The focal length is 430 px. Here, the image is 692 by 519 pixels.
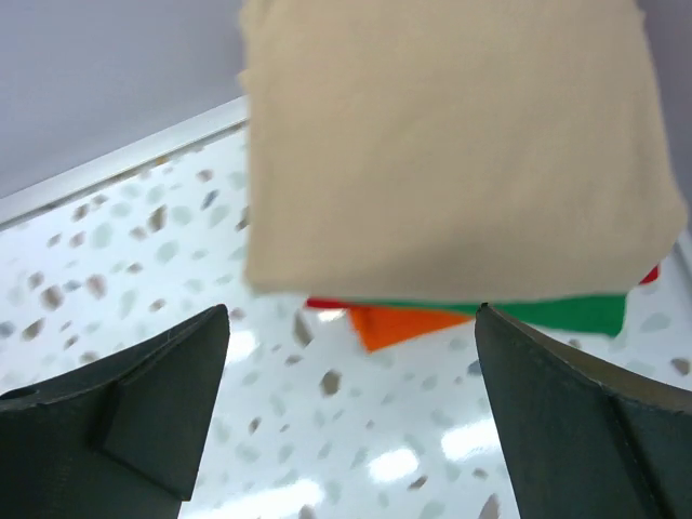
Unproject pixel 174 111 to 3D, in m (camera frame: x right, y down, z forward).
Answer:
(-0.144, -0.124, 0.338)

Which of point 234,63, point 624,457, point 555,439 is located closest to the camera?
point 624,457

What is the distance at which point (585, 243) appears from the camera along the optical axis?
0.728ft

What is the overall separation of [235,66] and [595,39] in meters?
0.242

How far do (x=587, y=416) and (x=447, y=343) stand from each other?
237mm

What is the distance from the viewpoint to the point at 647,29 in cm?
30.0

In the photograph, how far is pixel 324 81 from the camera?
25.2cm

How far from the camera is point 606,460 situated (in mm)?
72

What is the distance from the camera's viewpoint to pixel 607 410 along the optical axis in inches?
2.83

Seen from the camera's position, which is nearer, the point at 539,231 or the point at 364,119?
the point at 539,231

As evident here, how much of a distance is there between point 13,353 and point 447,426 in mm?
354

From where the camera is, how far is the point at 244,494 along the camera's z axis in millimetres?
321

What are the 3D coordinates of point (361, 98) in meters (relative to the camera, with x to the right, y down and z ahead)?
(0.004, -0.098, 0.249)

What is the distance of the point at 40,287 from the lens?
0.347 meters

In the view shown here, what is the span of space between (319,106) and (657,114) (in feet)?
0.624

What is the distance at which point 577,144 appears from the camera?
230mm

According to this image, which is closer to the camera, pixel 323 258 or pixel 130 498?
pixel 130 498
